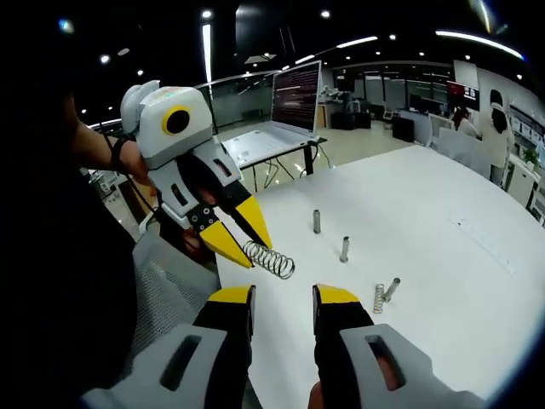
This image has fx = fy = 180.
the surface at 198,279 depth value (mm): 298
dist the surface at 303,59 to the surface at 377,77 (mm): 2316
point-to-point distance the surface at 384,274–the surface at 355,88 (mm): 5780
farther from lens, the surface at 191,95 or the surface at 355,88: surface at 355,88
